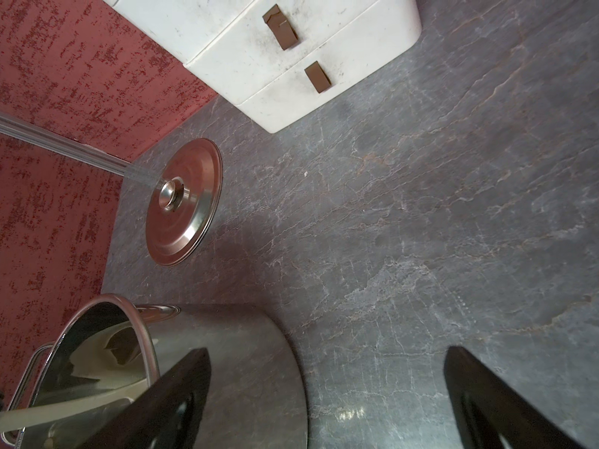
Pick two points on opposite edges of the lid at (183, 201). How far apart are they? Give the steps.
True size ≈ 26.0 cm
Opposite edges: (157, 262), (211, 141)
Apparent size = √((211 - 157)² + (262 - 141)²) = 133 px
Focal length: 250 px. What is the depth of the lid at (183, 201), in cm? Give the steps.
Distance from the camera = focal length × true size / apparent size = 250 × 26.0 / 133 = 48.9 cm
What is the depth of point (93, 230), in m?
0.707
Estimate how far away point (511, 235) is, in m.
0.224
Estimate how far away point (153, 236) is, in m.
0.543
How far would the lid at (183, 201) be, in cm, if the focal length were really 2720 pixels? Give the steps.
Distance from the camera = focal length × true size / apparent size = 2720 × 26.0 / 133 = 531.7 cm
